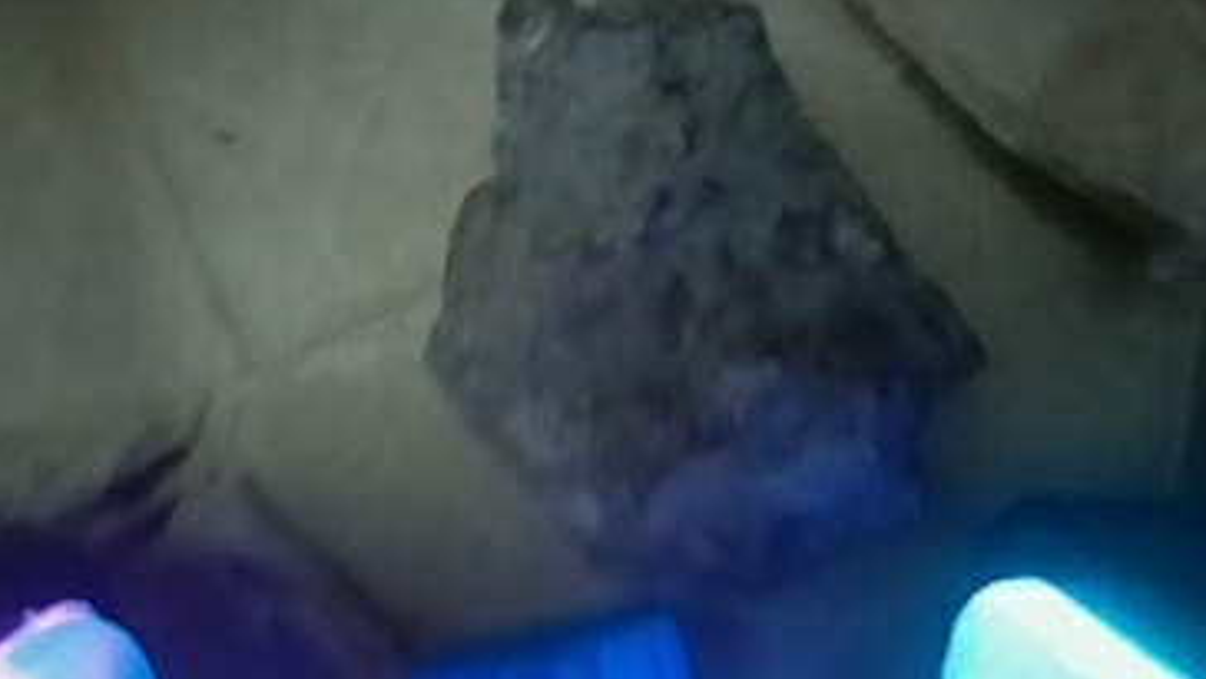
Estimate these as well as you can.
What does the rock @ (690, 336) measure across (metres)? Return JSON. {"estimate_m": 0.028}
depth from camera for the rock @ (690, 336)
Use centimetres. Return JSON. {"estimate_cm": 6.5}
